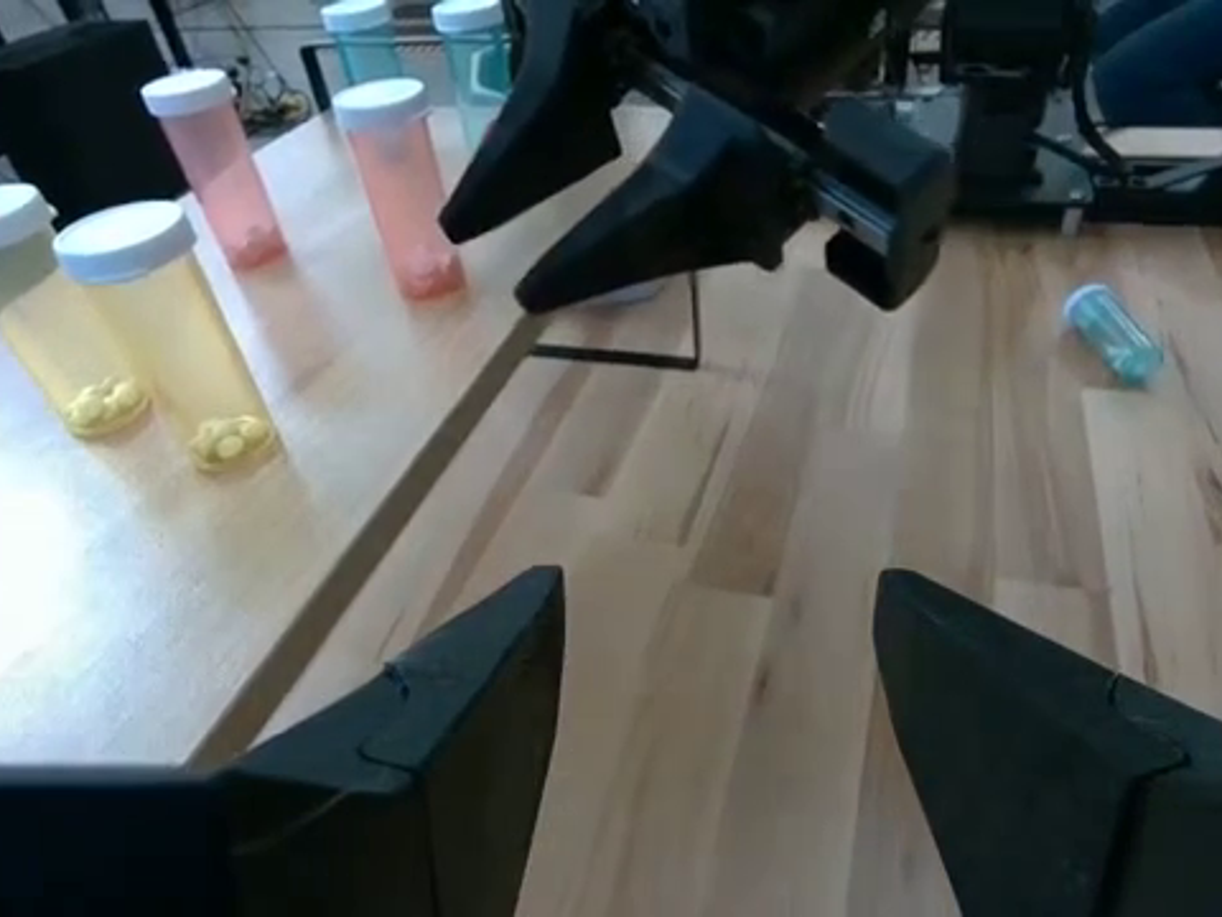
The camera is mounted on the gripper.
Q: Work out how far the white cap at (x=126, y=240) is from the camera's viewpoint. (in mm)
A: It's 170mm away.
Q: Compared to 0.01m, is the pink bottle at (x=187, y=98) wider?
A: yes
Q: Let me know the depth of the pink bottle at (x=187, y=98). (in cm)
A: The depth is 26.0cm.
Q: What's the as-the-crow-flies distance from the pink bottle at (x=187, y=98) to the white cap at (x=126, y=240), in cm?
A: About 12.1cm apart.
